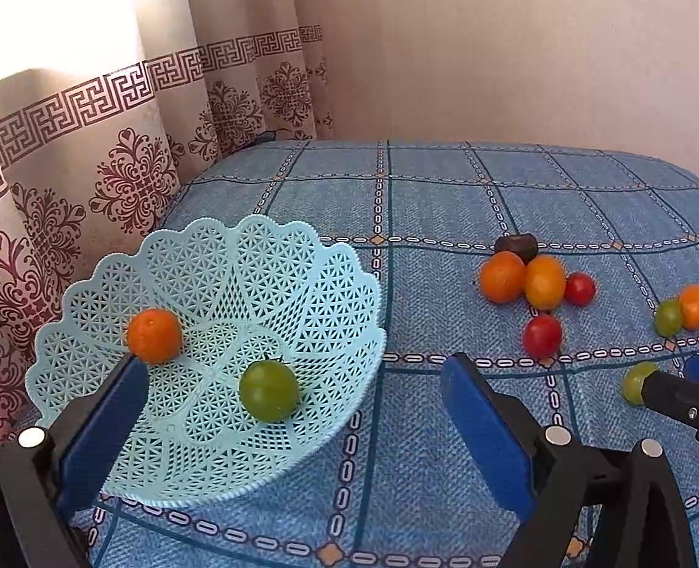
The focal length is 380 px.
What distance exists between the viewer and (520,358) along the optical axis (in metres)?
0.234

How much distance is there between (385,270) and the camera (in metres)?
0.305

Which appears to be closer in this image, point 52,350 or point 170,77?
point 52,350

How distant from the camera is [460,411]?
0.338 ft

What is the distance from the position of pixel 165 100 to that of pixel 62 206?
206 mm

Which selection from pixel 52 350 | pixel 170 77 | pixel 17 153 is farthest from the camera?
pixel 170 77

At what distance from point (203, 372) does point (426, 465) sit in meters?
0.147

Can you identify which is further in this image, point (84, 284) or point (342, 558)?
point (84, 284)

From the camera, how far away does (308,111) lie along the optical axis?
2.486 feet

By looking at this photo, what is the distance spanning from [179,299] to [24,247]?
129 mm

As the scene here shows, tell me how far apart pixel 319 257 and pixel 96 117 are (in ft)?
0.969

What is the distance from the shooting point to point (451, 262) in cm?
31.0

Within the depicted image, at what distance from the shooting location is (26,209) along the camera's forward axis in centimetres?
27.6

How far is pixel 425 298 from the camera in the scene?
0.279 meters

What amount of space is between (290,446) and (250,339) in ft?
0.320

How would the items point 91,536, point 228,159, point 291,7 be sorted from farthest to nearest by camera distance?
point 291,7 > point 228,159 > point 91,536

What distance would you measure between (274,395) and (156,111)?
36.6 cm

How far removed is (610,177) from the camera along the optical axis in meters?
0.422

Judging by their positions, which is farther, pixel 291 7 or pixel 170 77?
pixel 291 7

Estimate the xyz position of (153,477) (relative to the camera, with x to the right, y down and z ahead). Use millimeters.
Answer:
(-92, 99, 151)

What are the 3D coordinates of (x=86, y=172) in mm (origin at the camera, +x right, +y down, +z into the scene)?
(-290, -121, 334)

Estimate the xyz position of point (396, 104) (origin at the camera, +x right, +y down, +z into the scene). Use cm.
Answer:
(15.6, -53.7, 105.5)

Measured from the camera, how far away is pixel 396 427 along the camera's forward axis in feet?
0.659
